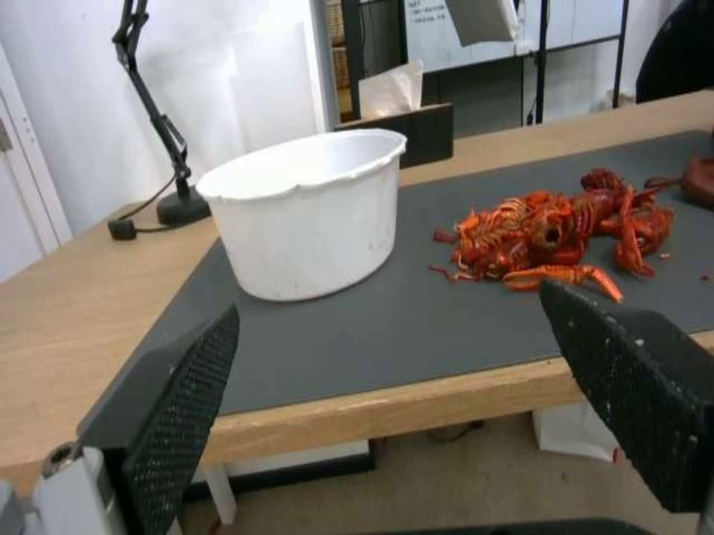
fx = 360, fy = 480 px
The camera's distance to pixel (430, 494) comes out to 104.3 cm.
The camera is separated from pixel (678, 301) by 29.4 cm.
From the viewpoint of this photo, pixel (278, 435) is 26.1 cm away.
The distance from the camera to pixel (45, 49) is 79.1 cm.
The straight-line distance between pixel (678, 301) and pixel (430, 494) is 88.4 cm.
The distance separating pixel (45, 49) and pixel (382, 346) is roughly 96.4 cm.
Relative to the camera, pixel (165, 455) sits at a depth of 7.6 cm.
